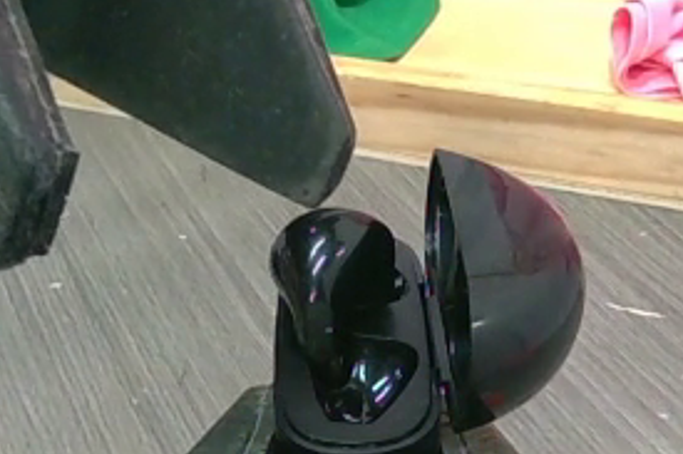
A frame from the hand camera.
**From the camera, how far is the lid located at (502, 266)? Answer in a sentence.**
The lid located at (502, 266) sits about 11.4 centimetres away.

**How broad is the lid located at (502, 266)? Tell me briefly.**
1.8 centimetres, roughly.

